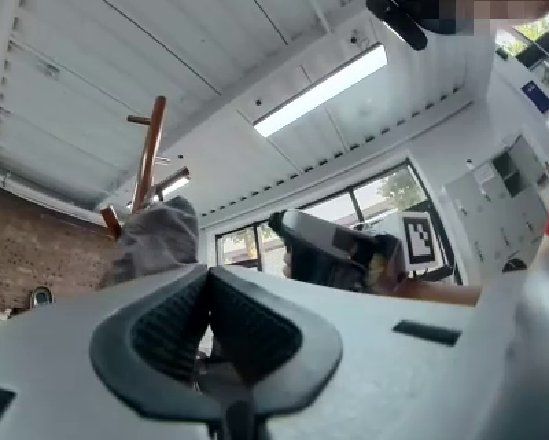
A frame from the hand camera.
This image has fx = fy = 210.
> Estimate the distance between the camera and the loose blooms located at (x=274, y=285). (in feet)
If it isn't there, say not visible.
not visible
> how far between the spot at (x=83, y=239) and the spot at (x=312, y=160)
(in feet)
~12.6 feet
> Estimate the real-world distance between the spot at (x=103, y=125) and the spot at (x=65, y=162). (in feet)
~3.5 feet
